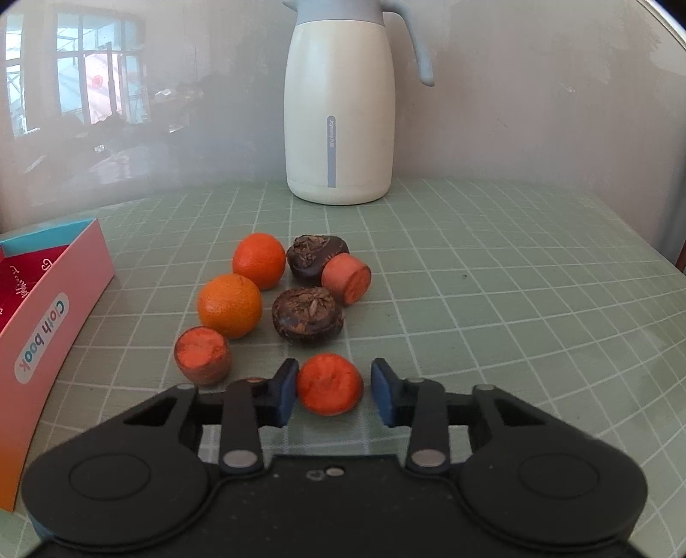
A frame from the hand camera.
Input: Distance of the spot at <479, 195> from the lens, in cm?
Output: 39.0 cm
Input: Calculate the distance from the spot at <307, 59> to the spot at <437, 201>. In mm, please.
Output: 224 mm
